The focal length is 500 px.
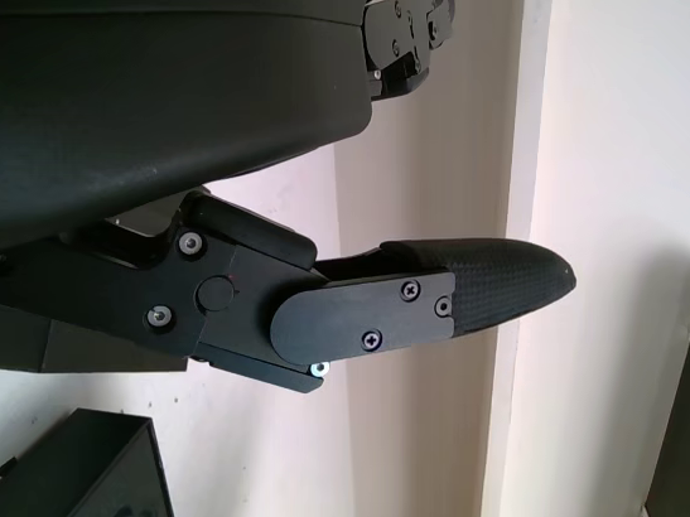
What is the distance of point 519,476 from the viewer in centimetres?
73.5

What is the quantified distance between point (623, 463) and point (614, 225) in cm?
35.6

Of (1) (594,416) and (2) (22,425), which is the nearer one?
(2) (22,425)

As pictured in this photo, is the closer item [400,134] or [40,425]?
[40,425]

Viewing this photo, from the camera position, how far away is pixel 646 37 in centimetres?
51.2

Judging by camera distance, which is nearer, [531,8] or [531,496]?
[531,8]

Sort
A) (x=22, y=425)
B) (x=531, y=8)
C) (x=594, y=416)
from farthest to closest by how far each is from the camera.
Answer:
(x=594, y=416)
(x=531, y=8)
(x=22, y=425)

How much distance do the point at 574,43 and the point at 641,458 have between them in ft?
1.847

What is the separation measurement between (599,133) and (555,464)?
0.467m

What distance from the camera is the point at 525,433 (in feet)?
2.313

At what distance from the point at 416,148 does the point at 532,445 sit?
450mm

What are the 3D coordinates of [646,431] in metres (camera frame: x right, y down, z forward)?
(0.408, 0.235, 0.688)

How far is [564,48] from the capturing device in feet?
1.706

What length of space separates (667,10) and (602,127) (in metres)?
0.126

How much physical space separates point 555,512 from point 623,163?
1.720 feet

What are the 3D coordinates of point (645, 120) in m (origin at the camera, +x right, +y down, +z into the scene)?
(0.328, -0.151, 0.542)

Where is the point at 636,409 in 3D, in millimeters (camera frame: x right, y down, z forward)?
(388, 201, 676)

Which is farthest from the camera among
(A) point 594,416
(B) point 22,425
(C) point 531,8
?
(A) point 594,416

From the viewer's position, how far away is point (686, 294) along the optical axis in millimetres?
612

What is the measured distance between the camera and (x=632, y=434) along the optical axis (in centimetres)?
69.2

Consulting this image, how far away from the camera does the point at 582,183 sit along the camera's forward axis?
57.1 cm

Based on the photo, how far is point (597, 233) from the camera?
1.942 feet

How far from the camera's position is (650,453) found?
27.60 inches
